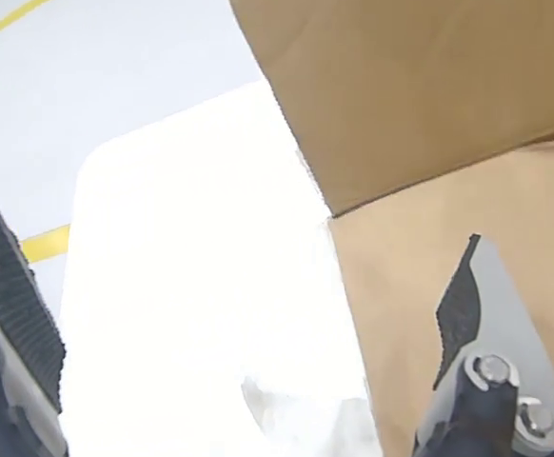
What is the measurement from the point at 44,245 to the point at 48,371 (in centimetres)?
154.9

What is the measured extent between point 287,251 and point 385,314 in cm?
21.9

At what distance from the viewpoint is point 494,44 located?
0.21 m

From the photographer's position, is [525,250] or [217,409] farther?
[217,409]

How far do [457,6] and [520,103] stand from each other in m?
0.06

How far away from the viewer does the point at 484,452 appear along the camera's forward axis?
0.249 feet

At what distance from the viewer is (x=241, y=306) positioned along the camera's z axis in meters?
0.43

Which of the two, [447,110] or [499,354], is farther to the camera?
[447,110]

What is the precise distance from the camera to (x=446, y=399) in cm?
8.9

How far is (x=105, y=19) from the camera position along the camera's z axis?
181.5 cm

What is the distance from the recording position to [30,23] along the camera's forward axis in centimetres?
206.9

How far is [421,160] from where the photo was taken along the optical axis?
244 millimetres

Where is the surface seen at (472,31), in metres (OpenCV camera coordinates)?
(0.089, -0.089, 0.209)

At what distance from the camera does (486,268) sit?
4.30 inches

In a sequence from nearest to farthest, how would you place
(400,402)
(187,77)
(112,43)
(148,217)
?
1. (400,402)
2. (148,217)
3. (187,77)
4. (112,43)

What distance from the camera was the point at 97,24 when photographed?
1.83 metres

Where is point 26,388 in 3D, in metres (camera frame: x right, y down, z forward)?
(-0.049, 0.031, 0.085)

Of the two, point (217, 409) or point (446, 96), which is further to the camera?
point (217, 409)

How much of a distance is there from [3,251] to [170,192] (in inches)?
16.56

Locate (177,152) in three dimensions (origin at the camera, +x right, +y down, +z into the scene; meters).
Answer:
(-0.117, -0.089, 0.528)

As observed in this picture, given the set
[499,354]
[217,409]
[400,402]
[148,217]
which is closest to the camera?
[499,354]

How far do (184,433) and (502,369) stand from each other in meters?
0.37

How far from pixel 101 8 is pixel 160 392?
6.294 ft
